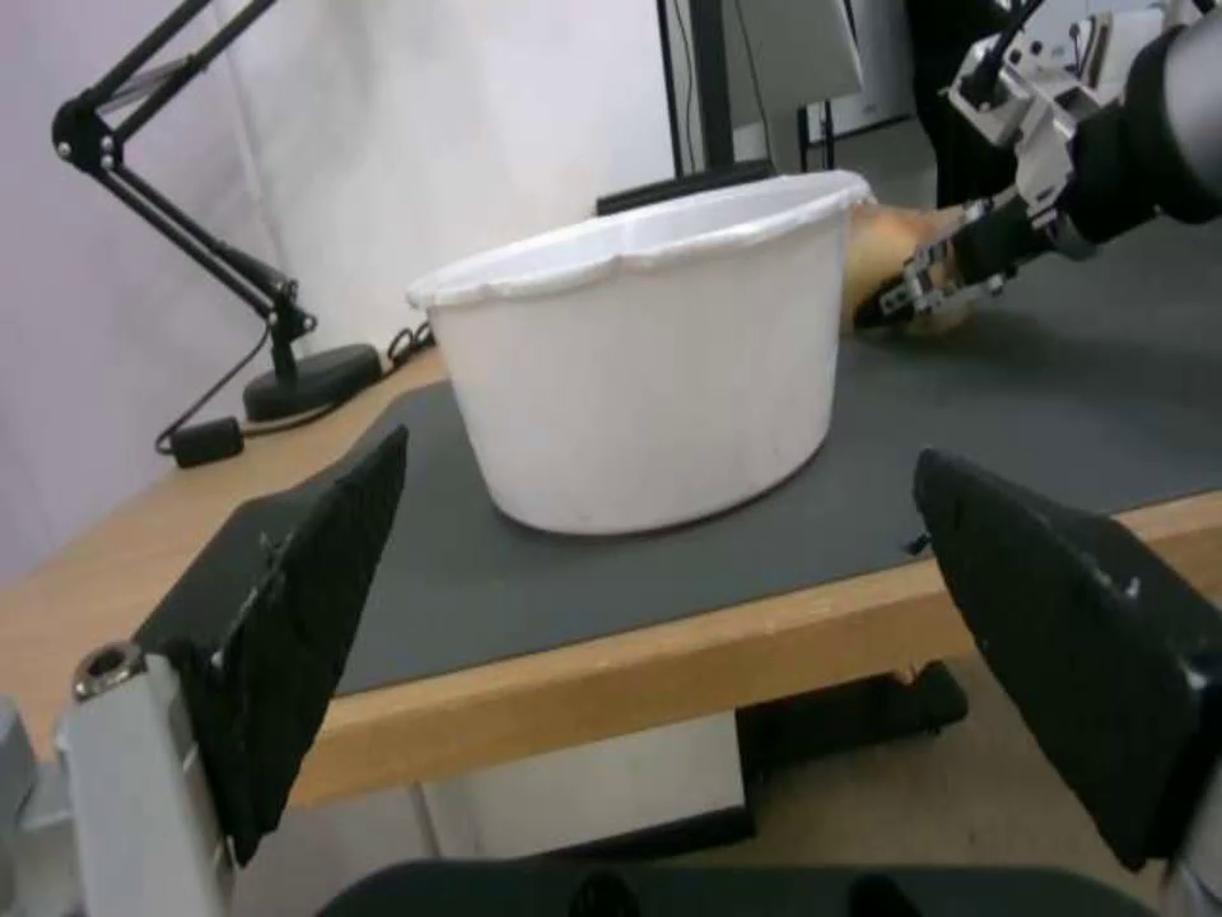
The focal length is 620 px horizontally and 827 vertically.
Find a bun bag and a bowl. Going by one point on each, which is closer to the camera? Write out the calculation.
Bun bag: pixel (892, 250), depth ≈ 40.7 cm
Bowl: pixel (649, 368), depth ≈ 24.4 cm
Depths: 24.4 < 40.7
Closer: bowl
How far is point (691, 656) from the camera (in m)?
0.22
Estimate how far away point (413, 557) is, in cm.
31.4
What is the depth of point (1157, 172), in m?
0.27
